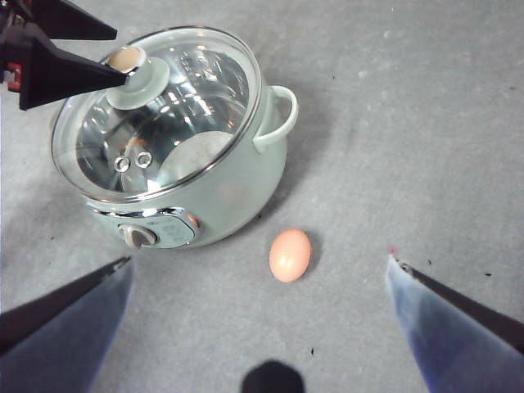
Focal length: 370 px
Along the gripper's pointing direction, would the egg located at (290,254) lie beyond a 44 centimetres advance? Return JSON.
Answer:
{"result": false}
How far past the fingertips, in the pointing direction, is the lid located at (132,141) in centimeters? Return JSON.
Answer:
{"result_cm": 34.4}
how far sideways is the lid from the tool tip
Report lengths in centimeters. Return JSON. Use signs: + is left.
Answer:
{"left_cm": 17.0}
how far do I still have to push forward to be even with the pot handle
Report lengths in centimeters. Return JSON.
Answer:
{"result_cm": 23.7}
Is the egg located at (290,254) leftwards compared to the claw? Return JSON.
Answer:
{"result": false}
